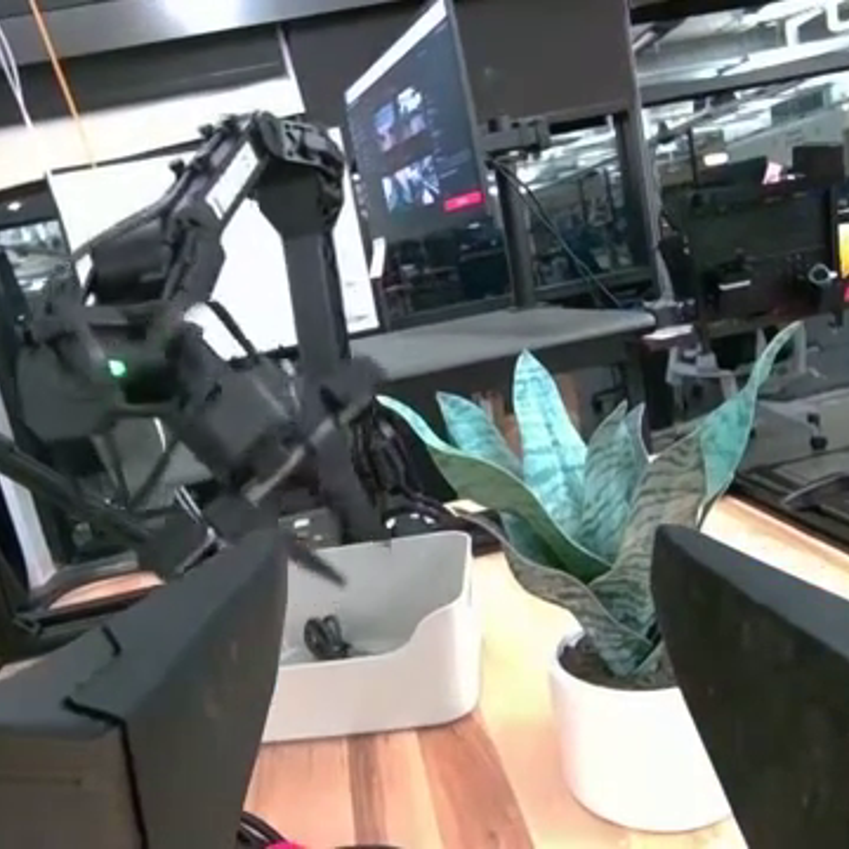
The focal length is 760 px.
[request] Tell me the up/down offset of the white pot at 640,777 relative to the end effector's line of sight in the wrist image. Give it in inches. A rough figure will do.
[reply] Looks like 9 inches down.
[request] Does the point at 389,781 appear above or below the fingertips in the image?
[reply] In the image, the point at 389,781 is below the fingertips.
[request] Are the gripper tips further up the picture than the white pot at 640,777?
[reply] Yes.
